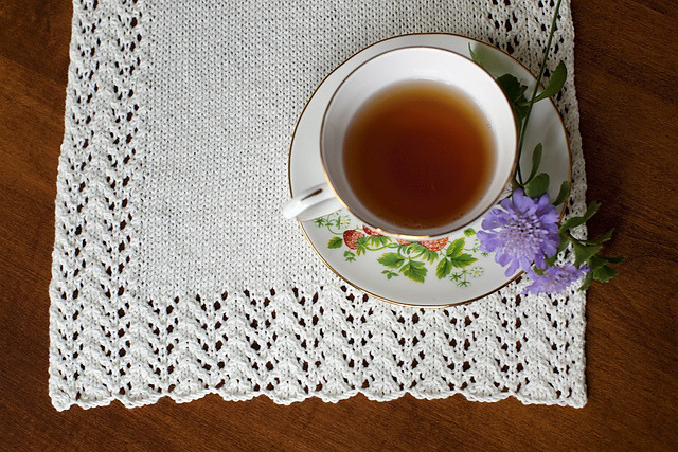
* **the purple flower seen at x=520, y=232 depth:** 0.40 m.
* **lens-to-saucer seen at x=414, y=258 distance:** 0.44 m.
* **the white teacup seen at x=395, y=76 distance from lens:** 0.42 m.
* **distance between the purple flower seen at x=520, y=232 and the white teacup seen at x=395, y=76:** 0.10 m.
